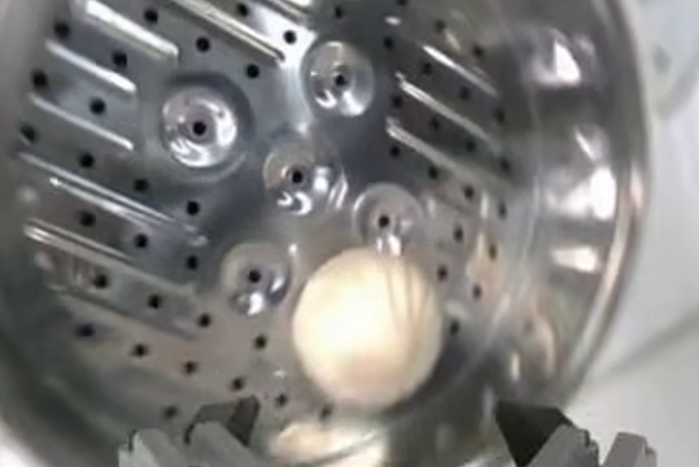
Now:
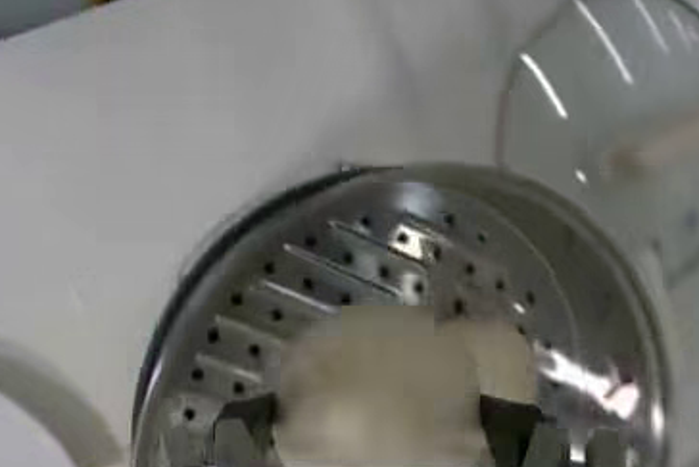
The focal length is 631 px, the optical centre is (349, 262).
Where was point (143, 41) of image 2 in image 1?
out of view
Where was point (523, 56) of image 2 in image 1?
out of view
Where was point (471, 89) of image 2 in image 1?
out of view
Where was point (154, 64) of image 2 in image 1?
out of view
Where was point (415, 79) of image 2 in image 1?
out of view
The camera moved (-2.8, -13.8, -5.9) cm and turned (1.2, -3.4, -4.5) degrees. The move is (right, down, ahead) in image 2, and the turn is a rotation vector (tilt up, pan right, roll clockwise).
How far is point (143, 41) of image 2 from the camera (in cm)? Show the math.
In image 1: out of view, so can't triangulate
Depth by eye ≈ 45.5 cm
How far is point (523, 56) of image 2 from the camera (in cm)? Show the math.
In image 1: out of view, so can't triangulate
Depth by eye ≈ 54.5 cm
